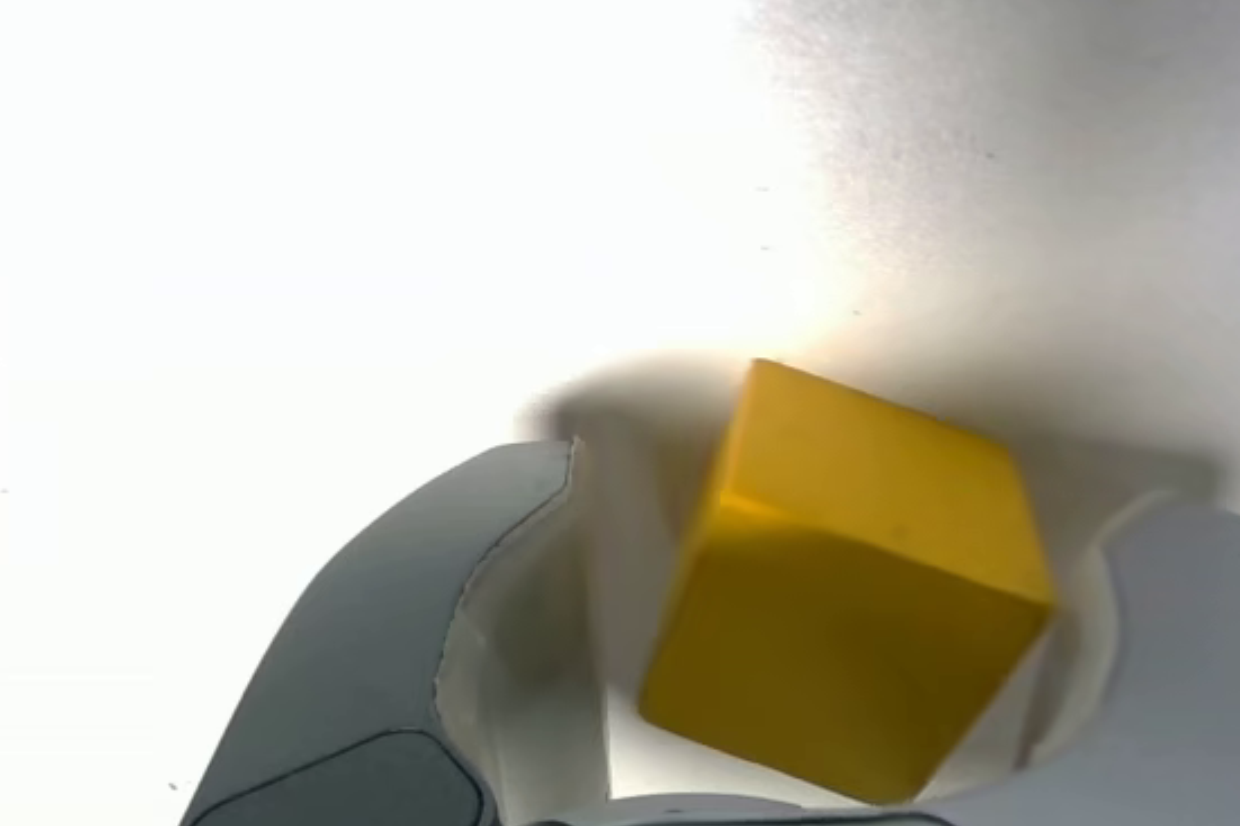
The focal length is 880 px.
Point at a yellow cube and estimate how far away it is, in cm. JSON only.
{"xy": [851, 588], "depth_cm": 10.2}
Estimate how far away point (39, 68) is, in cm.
13.5
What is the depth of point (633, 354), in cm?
13.7
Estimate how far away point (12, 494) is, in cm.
19.2
